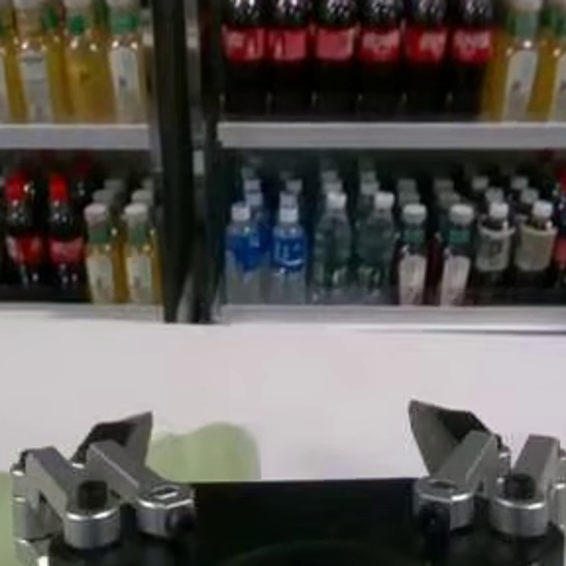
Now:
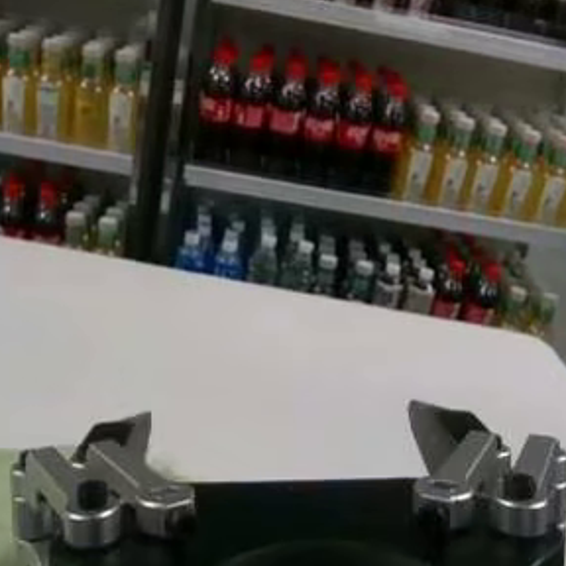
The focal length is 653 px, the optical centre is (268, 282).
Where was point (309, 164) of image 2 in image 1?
[374, 94]
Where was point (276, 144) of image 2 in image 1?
[327, 75]
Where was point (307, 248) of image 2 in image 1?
[385, 202]
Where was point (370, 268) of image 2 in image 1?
[468, 213]
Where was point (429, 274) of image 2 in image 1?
[546, 208]
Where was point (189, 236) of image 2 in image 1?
[237, 211]
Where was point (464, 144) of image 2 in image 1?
out of view
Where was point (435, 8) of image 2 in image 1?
out of view
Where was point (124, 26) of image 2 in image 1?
out of view
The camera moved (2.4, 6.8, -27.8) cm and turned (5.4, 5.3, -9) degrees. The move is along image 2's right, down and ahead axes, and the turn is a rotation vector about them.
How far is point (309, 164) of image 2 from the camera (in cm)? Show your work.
In image 1: (374, 94)
Lens distortion: small
With the camera's turn undone = (374, 94) rotated by (-5.4, -5.3, 9) degrees = (334, 174)
Parallax in x = 334 - 309 = 25 px
Pixels from centre = 334 - 268 = 66 px
Depth = (focal length * move right - pixels from centre * move ahead) / parallax = (653 * 2.4 - 66 * (-27.8)) / 25 = (1567.2 - (-1834.8)) / 25 = 3402 / 25 = 136.1 cm
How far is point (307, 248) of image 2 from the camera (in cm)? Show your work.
In image 1: (385, 202)
Lens distortion: small
With the camera's turn undone = (385, 202) rotated by (-5.4, -5.3, 9) degrees = (329, 279)
Parallax in y = 279 - 248 = 31 px
Pixels from centre = 279 - 282 = -3 px
Depth = (focal length * move down - pixels from centre * move ahead) / parallax = (653 * 6.8 - (-3) * (-27.8)) / 31 = (4440.4 - 83.4) / 31 = 4357 / 31 = 140.5 cm
